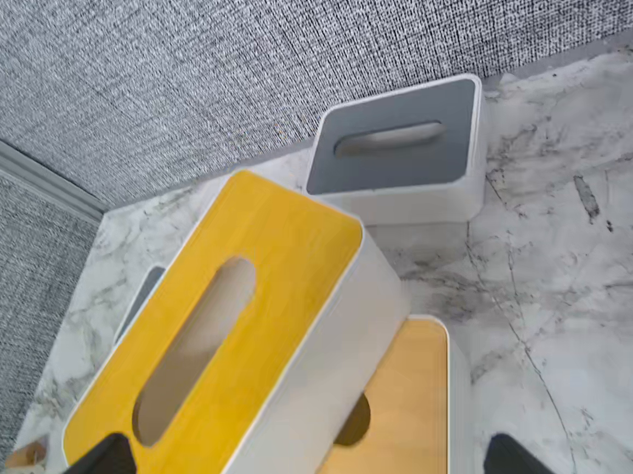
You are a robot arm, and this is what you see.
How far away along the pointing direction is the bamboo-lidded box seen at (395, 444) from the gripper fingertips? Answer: 8.9 centimetres
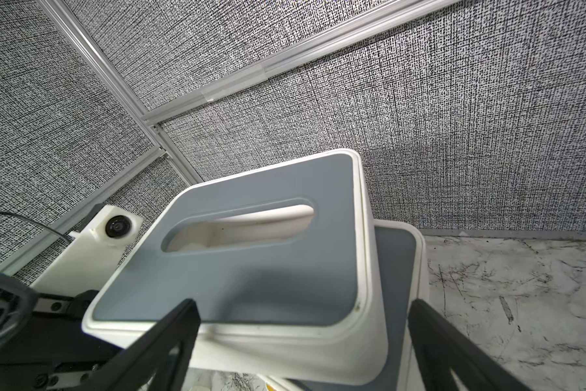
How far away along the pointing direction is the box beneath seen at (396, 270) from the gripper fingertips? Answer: 4.7 centimetres
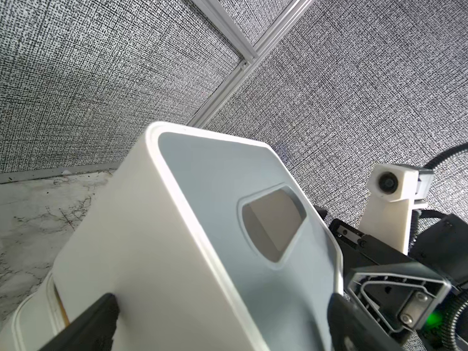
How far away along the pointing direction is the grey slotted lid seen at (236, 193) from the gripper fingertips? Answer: 3.6 centimetres
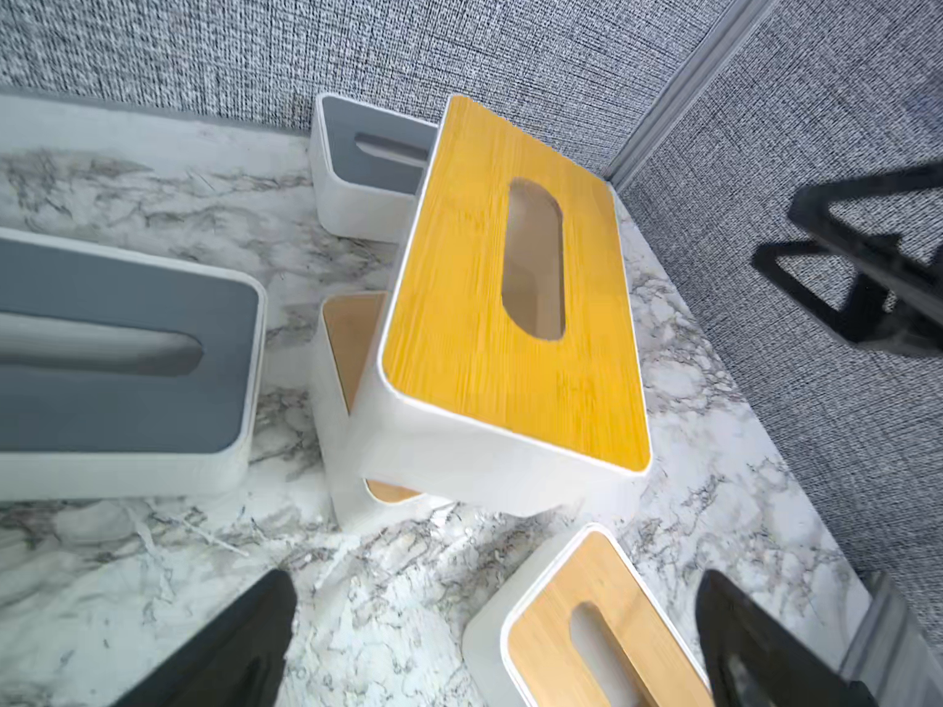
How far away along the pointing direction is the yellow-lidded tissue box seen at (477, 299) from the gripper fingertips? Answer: 10.5 centimetres
